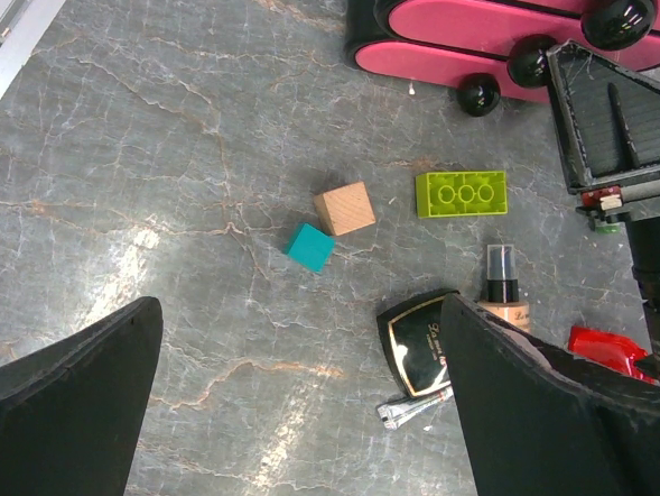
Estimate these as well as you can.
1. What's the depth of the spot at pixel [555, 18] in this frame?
The spot at pixel [555, 18] sits 0.256 metres from the camera.
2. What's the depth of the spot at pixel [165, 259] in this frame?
The spot at pixel [165, 259] sits 0.321 metres from the camera.
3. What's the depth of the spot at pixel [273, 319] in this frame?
The spot at pixel [273, 319] sits 0.341 metres from the camera.
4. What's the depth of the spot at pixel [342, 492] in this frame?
The spot at pixel [342, 492] sits 0.355 metres from the camera.
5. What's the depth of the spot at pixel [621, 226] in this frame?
The spot at pixel [621, 226] sits 0.421 metres from the camera.
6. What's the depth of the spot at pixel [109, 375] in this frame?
The spot at pixel [109, 375] sits 0.106 metres from the camera.
